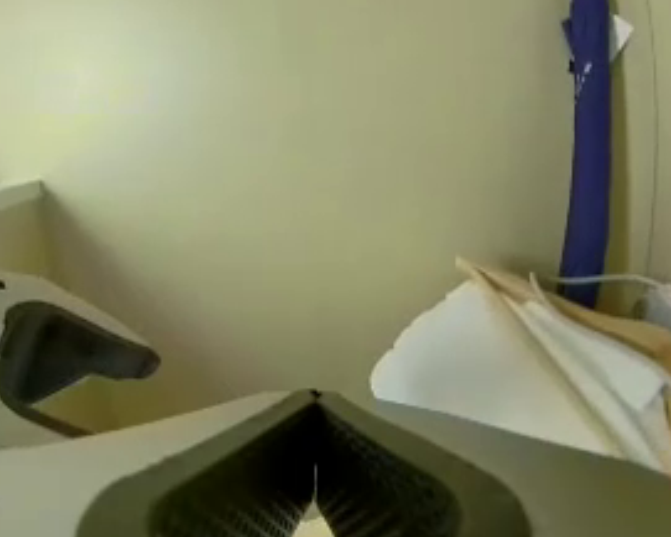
Question: Quick one: depth of the spot at (620, 392)? (in cm)
Answer: approx. 25.4 centimetres

Question: What's the distance to the spot at (593, 181) from the camera position? (in cm)
Answer: approx. 44.3 centimetres

Question: If you measured straight from the spot at (6, 214) to the spot at (620, 392) with a ruler, what would you get? (in cm)
Answer: approx. 72.5 centimetres

